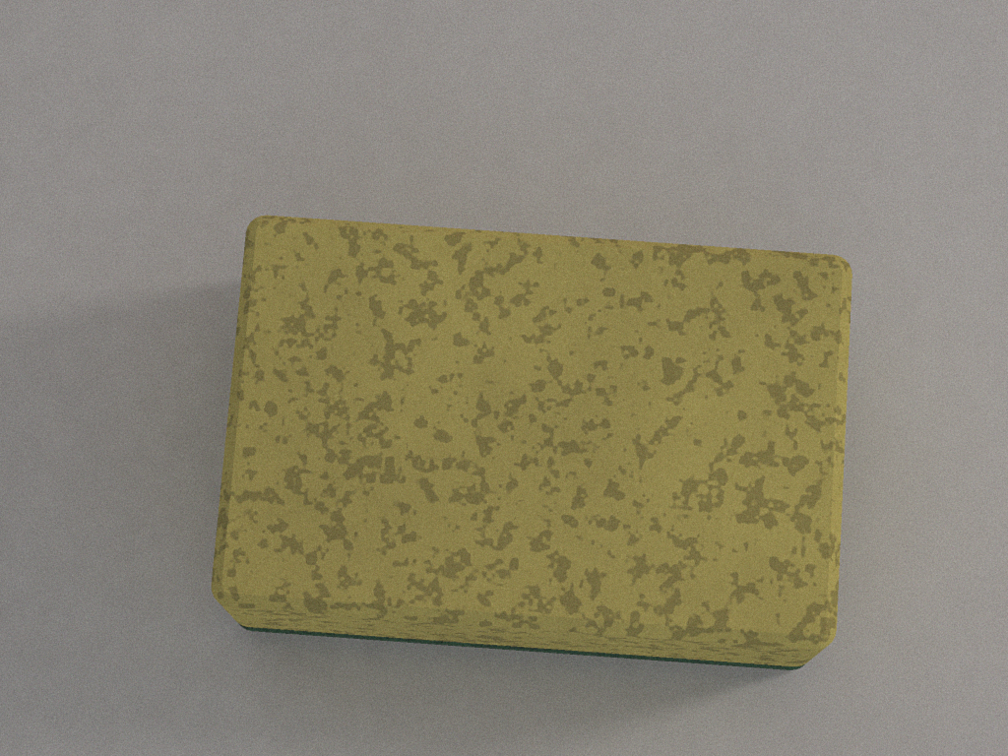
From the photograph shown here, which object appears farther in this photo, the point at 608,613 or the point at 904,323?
the point at 904,323

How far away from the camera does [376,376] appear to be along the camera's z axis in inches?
16.20

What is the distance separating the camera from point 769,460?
408mm

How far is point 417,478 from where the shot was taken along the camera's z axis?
1.338ft

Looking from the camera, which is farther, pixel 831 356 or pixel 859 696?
pixel 859 696

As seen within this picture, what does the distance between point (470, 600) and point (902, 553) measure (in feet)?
0.290

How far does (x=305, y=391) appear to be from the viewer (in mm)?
411

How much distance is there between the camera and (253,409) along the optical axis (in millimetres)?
410

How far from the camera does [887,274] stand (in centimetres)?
45.6

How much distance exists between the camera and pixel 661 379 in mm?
411

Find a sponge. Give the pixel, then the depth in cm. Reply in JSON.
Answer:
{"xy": [535, 443], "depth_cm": 40.9}

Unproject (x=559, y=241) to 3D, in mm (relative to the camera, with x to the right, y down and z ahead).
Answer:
(9, -23, 417)

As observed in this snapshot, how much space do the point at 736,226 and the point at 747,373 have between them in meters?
0.054

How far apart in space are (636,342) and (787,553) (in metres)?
0.043

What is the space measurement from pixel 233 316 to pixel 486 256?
62 millimetres

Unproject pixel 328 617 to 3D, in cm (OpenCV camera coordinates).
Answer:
(-2.9, 4.0, 41.1)

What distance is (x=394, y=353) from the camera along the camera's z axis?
41.2 centimetres

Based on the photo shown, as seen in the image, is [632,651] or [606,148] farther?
[606,148]
